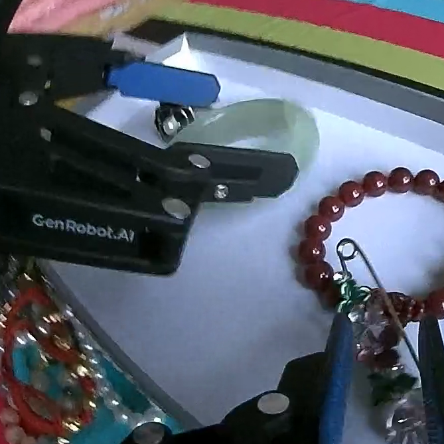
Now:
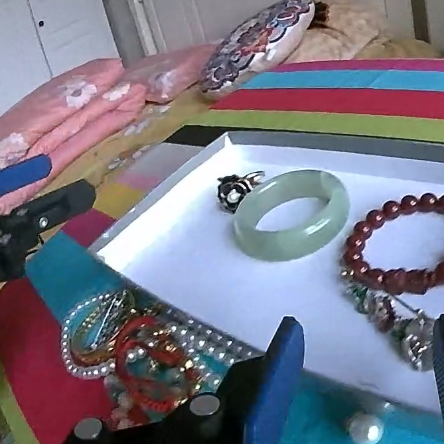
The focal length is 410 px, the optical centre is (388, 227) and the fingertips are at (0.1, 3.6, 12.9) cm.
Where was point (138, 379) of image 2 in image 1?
[21, 385]
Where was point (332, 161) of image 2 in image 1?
[309, 94]
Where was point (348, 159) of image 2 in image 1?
[331, 96]
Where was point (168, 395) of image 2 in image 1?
[57, 413]
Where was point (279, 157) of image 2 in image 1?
[243, 77]
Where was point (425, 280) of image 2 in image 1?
[410, 313]
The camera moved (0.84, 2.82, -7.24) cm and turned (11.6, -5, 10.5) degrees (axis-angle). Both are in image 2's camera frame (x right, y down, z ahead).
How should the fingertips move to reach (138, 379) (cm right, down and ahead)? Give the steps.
Match in image 1: (21, 385)
Lens distortion: too large to triangulate
Depth by eye ≈ 17.3 cm
Right of the camera ≈ -13.0 cm
Down from the camera ≈ 7.9 cm
From the fingertips = (right, down, depth) - fingertips = (-13.0, 7.9, 17.3) - (0.1, 3.6, 12.9) = (-13.1, 4.3, 4.4) cm
Would closing now pinch that exact spot? no
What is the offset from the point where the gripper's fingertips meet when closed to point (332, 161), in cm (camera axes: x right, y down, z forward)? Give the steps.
Match in image 1: (309, 94)
Lens distortion: too large to triangulate
Depth by eye ≈ 31.3 cm
Right of the camera = (x - centre x) * depth / focal length = (332 - 388) * 31.3 / 410 = -4.3 cm
Down from the camera = (y - centre y) * depth / focal length = (161 - 227) * 31.3 / 410 = -5.0 cm
From the fingertips = (right, down, depth) - fingertips = (-4.3, -5.0, 31.3) - (0.1, 3.6, 12.9) = (-4.4, -8.6, 18.4) cm
Would closing now pinch that exact spot? no
